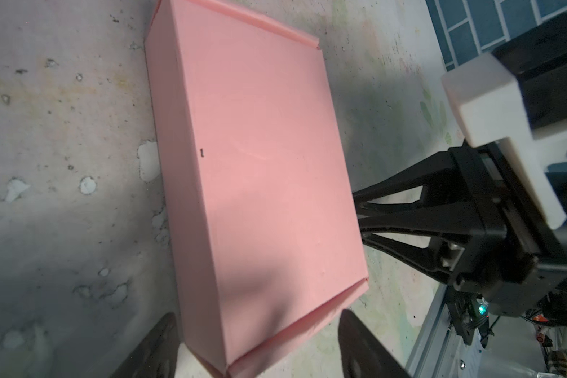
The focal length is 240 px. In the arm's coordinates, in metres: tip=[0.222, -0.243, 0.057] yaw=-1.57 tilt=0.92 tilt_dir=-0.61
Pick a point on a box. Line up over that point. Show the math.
Box: pixel (269, 254)
Spot straight below the gripper: (251, 321)
Gap right in the picture: about 0.010 m
Gap up in the picture: about 0.023 m
Picture right, in the arm's axes = (cos(yaw), sin(yaw)) = (cos(-1.57), sin(-1.57)) = (0.001, -1.000)
Picture up, in the arm's axes = (-sin(yaw), cos(yaw)) = (1.000, 0.001)
Move = gap right * picture right + gap up * picture up = 0.010 * (0.001, -1.000) + 0.023 * (1.000, 0.001) = (0.023, -0.010) m
Goal = tip + move = (0.222, -0.243) + (0.023, -0.010) = (0.245, -0.253) m
Length of the move = sqrt(0.023^2 + (-0.010)^2) = 0.025 m
Lined up before the move (within 0.02 m)? 0.025 >= 0.02, so no
